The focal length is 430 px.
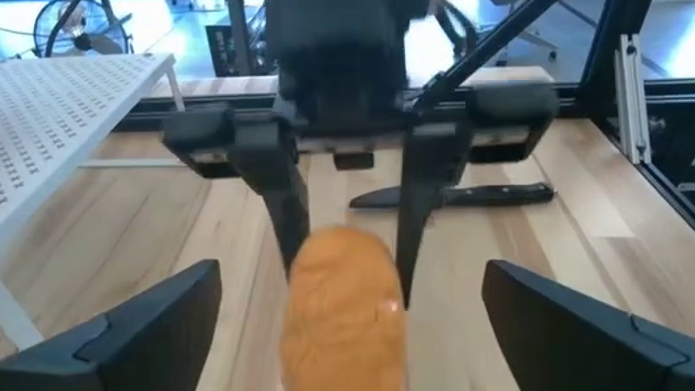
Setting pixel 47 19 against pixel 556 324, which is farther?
pixel 47 19

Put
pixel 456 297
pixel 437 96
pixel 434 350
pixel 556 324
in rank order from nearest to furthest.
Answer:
1. pixel 556 324
2. pixel 434 350
3. pixel 456 297
4. pixel 437 96

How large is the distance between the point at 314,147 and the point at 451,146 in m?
0.069

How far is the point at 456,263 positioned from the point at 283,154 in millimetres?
235

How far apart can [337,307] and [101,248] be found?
349 mm

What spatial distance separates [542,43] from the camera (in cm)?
298.0

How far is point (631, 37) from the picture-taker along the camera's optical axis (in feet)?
1.678

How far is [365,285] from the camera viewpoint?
0.515 ft

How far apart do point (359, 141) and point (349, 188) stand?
26.3cm

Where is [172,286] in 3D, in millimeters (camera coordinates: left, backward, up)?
(36, -83, -18)

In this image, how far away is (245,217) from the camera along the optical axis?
0.436 metres

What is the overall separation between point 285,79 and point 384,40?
5.6 centimetres

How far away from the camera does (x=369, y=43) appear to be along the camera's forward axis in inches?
6.24

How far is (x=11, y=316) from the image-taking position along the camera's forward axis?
0.231 metres

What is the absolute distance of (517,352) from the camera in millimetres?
93

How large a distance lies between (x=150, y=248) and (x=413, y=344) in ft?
0.867

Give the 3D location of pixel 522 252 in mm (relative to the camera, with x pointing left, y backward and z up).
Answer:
(-155, -386, -51)

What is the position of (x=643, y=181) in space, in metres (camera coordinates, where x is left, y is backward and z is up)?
(-0.311, -0.464, 0.014)

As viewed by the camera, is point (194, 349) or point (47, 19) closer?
point (194, 349)

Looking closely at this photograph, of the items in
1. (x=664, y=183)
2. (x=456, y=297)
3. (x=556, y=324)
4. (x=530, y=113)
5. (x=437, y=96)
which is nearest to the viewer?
(x=556, y=324)

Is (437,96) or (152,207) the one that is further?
(437,96)

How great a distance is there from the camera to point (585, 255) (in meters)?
0.381

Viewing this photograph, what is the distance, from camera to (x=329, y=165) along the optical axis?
1.669 feet
